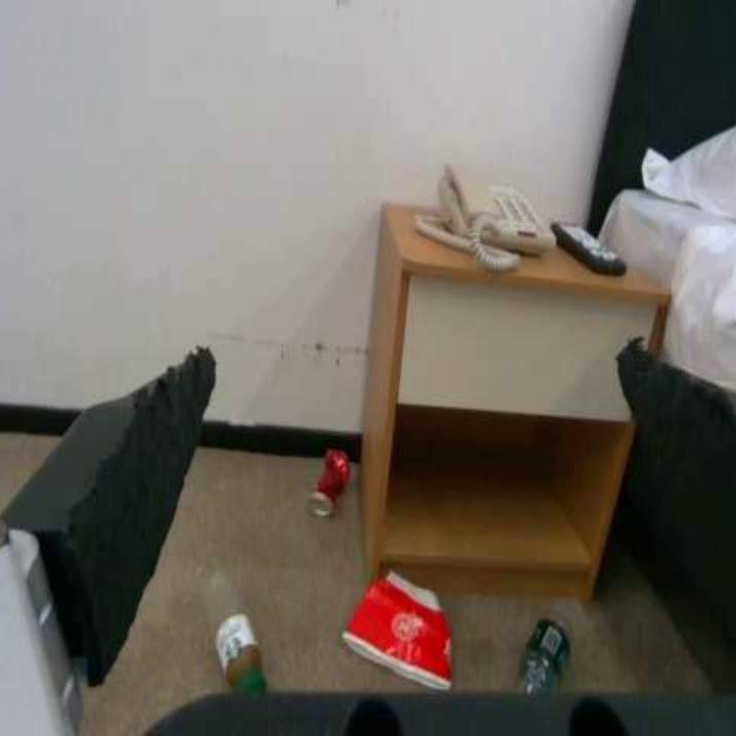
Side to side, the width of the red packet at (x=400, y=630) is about 154 millimeters.
